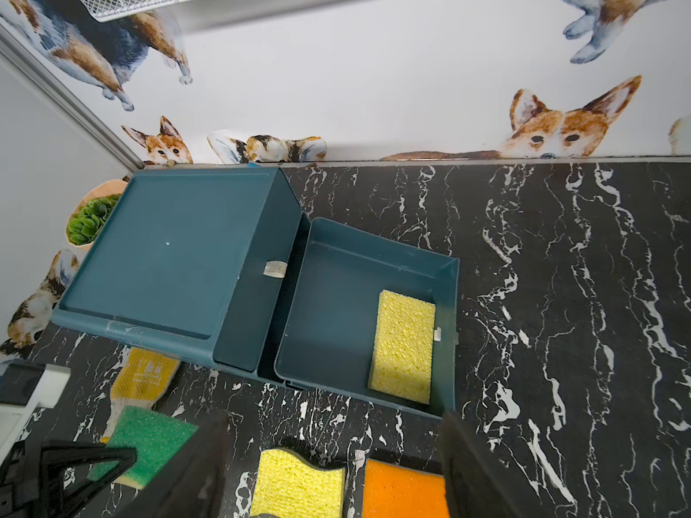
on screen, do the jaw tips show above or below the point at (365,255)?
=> below
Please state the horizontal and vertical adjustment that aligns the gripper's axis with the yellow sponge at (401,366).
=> right by 8.2cm; down by 19.5cm
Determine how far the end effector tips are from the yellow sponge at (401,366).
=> around 30.2cm
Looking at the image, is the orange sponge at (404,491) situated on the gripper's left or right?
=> right
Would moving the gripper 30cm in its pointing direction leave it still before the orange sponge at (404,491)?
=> no
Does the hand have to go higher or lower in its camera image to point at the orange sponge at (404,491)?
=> down
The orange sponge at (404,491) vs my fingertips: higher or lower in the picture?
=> lower
